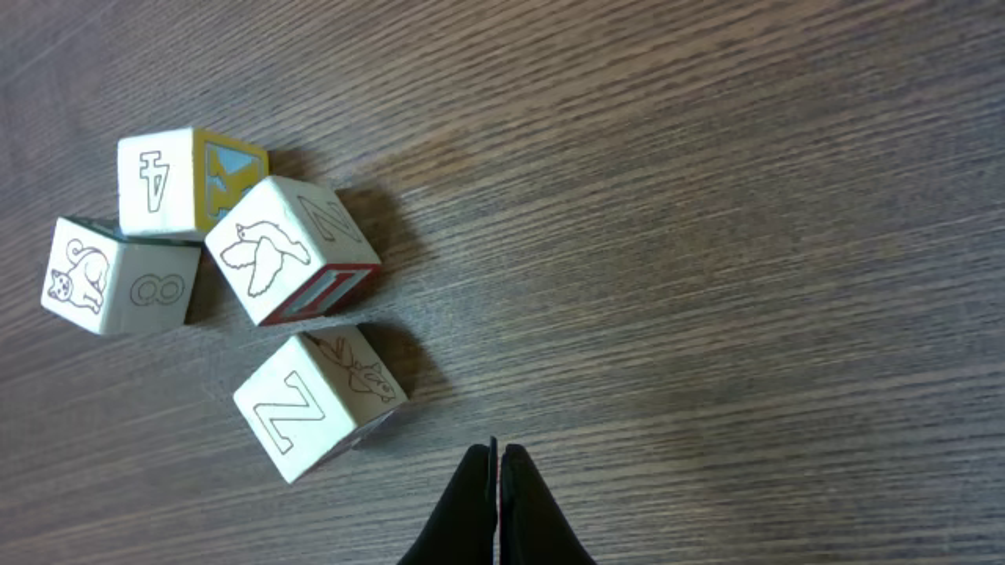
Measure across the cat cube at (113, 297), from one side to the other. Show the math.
Physical size: about 3.2 cm
Edge pixels: (105, 335), (128, 237)
Apparent size = sqrt((128 - 105)^2 + (335 - 237)^2) = 101 px
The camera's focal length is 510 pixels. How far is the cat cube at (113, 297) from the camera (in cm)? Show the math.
Depth = focal length * physical size / apparent size = 510 * 3.2 / 101 = 16.2 cm
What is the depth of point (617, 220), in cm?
13.7
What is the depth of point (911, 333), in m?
0.118
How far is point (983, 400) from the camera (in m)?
0.114
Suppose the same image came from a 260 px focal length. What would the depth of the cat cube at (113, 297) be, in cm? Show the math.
Depth = focal length * physical size / apparent size = 260 * 3.2 / 101 = 8.2 cm
